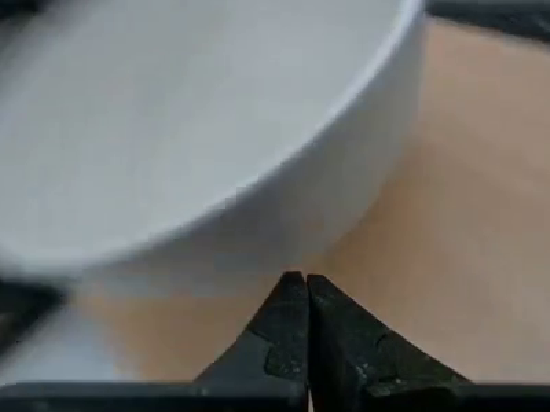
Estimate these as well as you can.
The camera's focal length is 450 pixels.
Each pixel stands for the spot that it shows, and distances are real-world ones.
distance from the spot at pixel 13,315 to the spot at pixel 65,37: 32 cm
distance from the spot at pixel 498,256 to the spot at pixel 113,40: 19 cm
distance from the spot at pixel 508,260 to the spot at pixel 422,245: 3 cm
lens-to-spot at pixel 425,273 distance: 15 cm
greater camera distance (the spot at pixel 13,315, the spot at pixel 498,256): The spot at pixel 13,315
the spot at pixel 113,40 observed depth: 22 cm
